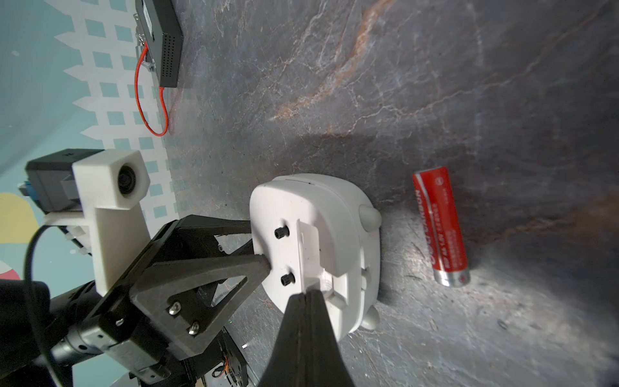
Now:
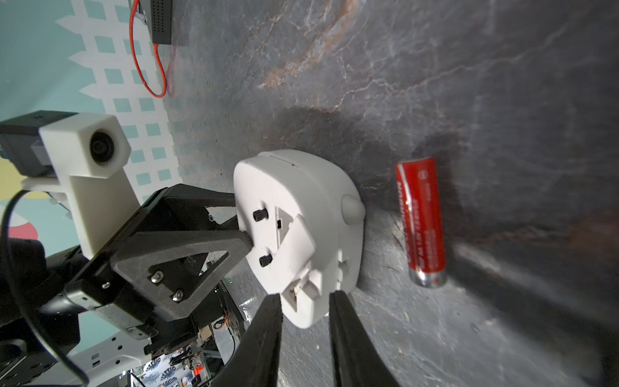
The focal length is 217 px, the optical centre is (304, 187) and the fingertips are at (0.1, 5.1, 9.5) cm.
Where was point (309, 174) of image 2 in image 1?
[328, 189]
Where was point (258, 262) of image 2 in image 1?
[279, 282]
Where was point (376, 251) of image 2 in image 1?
[396, 261]
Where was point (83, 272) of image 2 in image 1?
[99, 308]
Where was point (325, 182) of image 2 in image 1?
[343, 195]
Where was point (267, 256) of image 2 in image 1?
[288, 274]
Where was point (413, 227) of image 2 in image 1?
[435, 229]
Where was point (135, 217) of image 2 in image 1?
[148, 250]
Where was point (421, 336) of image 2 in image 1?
[450, 344]
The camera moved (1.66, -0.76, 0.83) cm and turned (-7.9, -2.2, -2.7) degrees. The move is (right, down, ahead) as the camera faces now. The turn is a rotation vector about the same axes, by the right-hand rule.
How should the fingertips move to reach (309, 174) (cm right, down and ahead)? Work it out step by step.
Match in image 1: (328, 189)
Lens distortion: small
Without the rotation = (328, 189) rotated by (7.9, 2.2, 2.7) degrees = (337, 160)
Shift in x = 337 − 309 = 28 px
Pixels from centre = 337 − 304 = 33 px
Depth = (focal length × move right − pixels from centre × move ahead) / shift = (217 × 1.66 − 33 × 0.83) / 28 = (360.22 − 27.39) / 28 = 332.83 / 28 = 11.9 cm
Right of the camera = (x − centre x) × depth / focal length = (309 − 304) × 11.9 / 217 = 0.3 cm
Down from the camera = (y − centre y) × depth / focal length = (174 − 187) × 11.9 / 217 = -0.7 cm
From the fingertips = (right, down, depth) − fingertips = (0.3, -0.7, 11.9) − (0.1, 5.1, 9.5) = (0.2, -5.8, 2.4) cm
Between the fingers? no
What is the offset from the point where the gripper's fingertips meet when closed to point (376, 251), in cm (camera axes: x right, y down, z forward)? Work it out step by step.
Match in image 1: (396, 261)
Lens distortion: small
Without the rotation = (396, 261) rotated by (7.9, 2.2, 2.7) degrees = (399, 234)
Shift in x = 399 − 376 = 23 px
Pixels from centre = 399 − 304 = 95 px
Depth = (focal length × move right − pixels from centre × move ahead) / shift = (217 × 1.66 − 95 × 0.83) / 23 = (360.22 − 78.85) / 23 = 281.37 / 23 = 12.2 cm
Right of the camera ≈ 4.1 cm
Down from the camera ≈ 3.4 cm
From the fingertips = (right, down, depth) − fingertips = (4.1, 3.4, 12.2) − (0.1, 5.1, 9.5) = (4.0, -1.7, 2.7) cm
Between the fingers? no
